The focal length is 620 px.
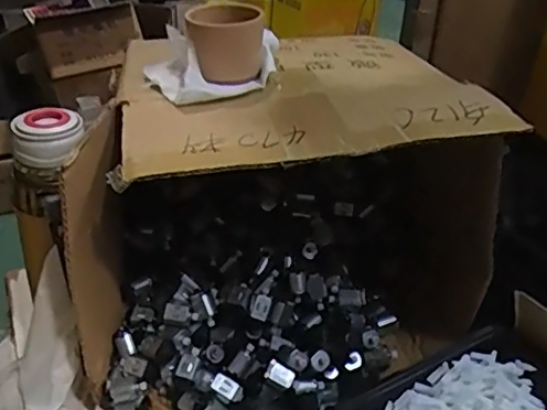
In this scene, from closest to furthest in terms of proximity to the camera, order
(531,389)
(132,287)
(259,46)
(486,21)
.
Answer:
1. (531,389)
2. (259,46)
3. (132,287)
4. (486,21)

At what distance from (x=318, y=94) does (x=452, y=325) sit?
0.721ft

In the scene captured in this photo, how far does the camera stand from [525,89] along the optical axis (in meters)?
0.77

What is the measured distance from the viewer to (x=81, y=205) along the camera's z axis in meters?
0.42

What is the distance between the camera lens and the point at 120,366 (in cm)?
51.3

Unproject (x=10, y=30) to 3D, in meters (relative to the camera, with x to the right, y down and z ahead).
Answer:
(-0.783, -0.520, 1.871)

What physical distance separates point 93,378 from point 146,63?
26.8 cm

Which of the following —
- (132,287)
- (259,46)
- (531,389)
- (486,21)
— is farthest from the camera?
(486,21)

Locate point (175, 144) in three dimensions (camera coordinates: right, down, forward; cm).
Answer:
(-6.8, -4.2, 43.4)

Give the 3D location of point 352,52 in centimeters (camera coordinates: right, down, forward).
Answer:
(7.5, -14.5, 59.3)

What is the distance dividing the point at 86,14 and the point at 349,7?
32.42 inches

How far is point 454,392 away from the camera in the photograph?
1.536 ft

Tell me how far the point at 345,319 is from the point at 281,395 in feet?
0.28

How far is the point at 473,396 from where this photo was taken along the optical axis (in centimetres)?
46.3

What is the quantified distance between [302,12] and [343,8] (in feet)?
0.47

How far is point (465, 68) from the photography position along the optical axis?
74.0cm

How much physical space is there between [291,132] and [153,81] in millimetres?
132

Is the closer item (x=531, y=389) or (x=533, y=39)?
(x=531, y=389)

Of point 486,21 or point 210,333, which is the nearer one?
point 210,333

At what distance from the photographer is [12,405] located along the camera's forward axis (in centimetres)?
51.0

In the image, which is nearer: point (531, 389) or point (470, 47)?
point (531, 389)

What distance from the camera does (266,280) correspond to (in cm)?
53.7

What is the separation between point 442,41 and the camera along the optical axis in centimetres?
70.3
